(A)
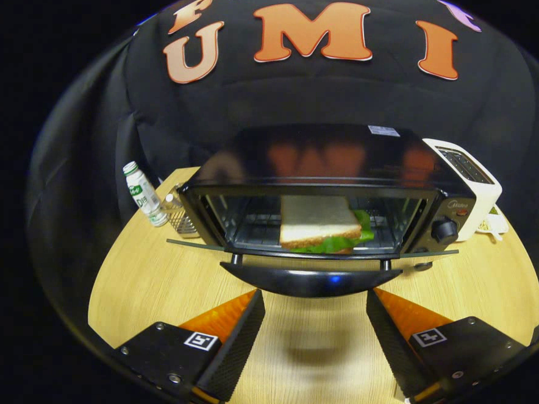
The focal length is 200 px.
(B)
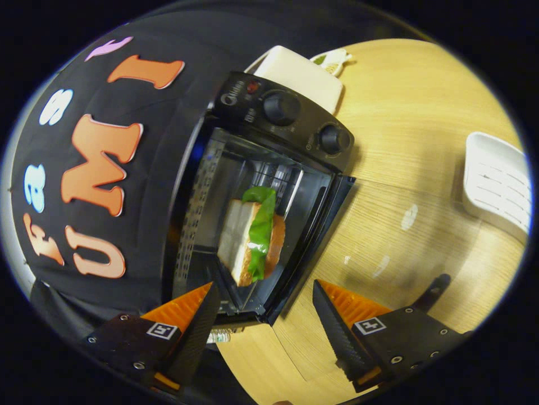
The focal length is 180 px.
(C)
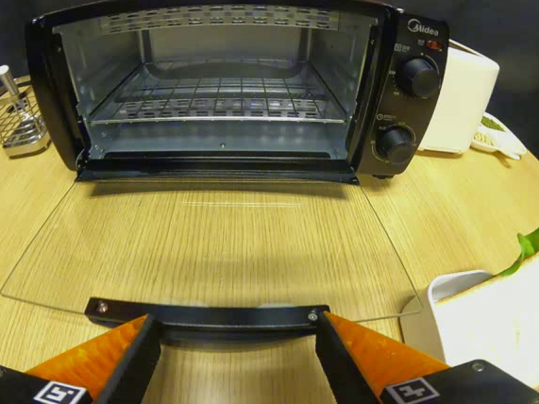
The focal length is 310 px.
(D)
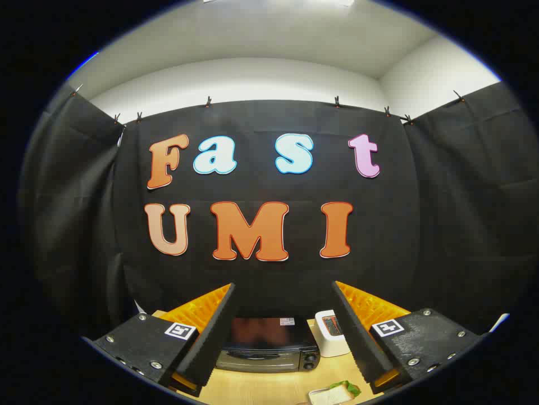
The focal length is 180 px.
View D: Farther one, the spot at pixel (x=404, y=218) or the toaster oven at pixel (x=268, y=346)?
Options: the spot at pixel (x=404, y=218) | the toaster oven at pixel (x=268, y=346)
the spot at pixel (x=404, y=218)
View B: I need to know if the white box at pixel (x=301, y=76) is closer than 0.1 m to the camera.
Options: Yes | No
No
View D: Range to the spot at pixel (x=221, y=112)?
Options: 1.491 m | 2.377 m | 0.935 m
0.935 m
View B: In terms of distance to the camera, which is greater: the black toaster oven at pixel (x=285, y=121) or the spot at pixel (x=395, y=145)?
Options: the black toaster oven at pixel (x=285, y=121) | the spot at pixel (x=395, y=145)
the spot at pixel (x=395, y=145)
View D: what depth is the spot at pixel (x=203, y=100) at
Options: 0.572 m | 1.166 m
1.166 m
